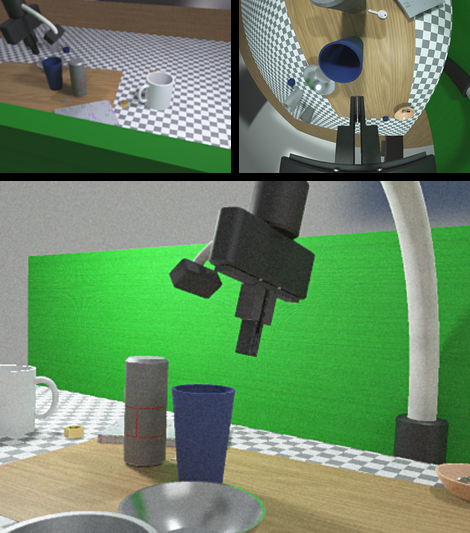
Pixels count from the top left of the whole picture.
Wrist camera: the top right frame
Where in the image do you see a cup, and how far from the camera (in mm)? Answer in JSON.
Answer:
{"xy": [342, 59], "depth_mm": 194}

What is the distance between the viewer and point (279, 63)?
30.0 centimetres

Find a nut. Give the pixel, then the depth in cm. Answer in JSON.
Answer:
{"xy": [385, 118], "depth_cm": 37.0}

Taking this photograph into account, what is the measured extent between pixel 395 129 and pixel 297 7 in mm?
681

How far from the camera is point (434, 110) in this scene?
1.570 feet

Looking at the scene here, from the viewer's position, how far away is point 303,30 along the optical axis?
7.89 inches

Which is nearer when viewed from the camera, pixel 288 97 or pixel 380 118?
pixel 288 97

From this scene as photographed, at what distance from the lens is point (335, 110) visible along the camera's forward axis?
427mm

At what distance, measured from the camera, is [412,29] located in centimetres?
15.3

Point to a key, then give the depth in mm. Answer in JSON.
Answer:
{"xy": [379, 13], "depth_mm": 148}

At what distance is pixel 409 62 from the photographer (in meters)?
0.208

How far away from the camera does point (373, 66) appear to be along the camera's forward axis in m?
0.240

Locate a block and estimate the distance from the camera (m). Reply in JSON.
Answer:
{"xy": [291, 82], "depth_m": 0.328}

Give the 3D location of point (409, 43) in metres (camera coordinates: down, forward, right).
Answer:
(-0.104, 0.177, 0.132)

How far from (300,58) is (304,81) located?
10.8cm

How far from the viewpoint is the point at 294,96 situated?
34.5cm

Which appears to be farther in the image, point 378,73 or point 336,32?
point 378,73

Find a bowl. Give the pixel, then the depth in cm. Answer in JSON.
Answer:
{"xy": [318, 80], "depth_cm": 31.0}

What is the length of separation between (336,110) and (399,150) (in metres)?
1.857

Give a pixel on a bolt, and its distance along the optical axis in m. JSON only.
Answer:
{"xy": [405, 111], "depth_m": 0.311}

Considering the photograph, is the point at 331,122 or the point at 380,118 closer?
the point at 380,118

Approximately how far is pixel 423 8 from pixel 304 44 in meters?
0.323

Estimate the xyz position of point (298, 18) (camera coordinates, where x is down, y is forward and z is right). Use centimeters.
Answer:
(-19.4, 17.6, -15.8)
